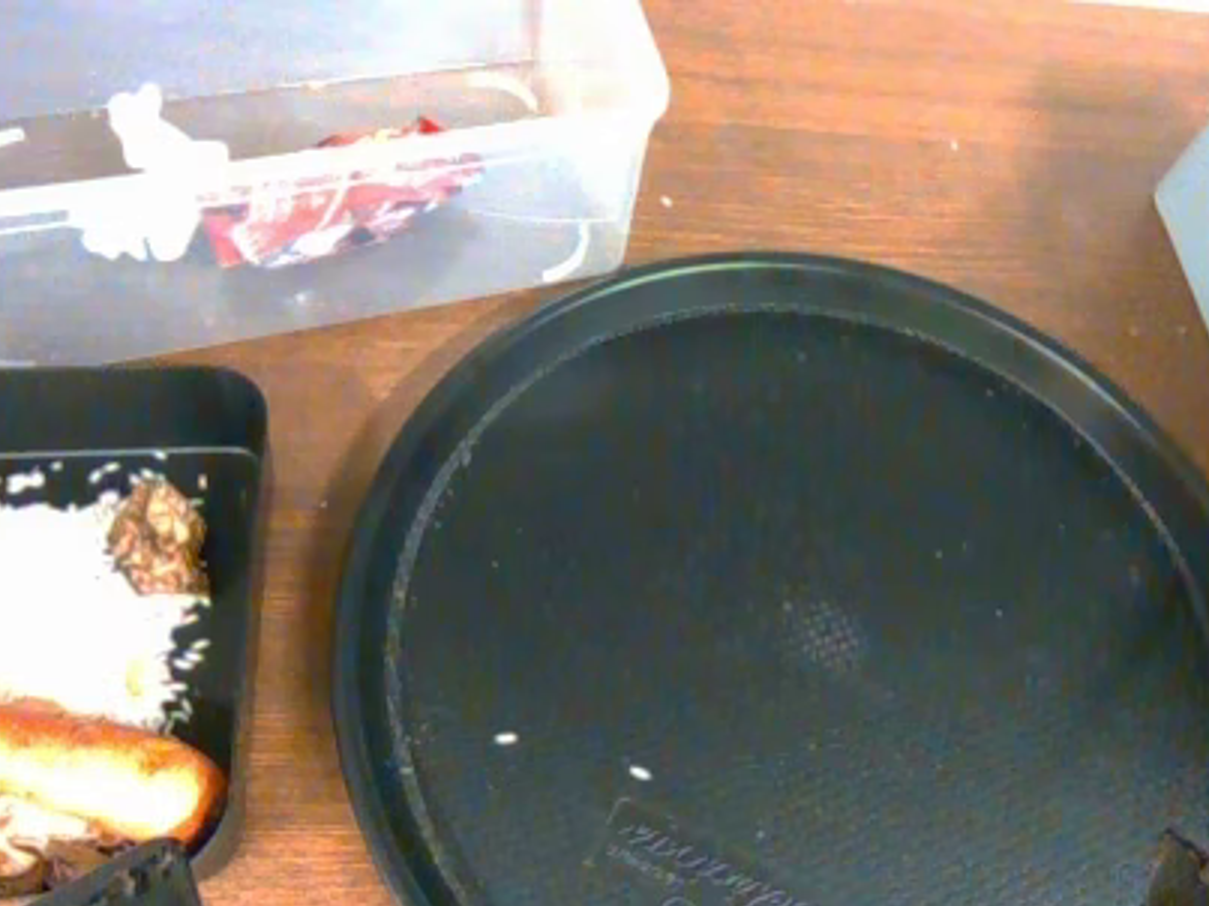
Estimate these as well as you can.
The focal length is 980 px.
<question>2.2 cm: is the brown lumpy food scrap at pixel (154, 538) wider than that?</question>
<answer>yes</answer>
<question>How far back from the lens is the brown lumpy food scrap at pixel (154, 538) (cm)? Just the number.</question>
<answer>35.7</answer>
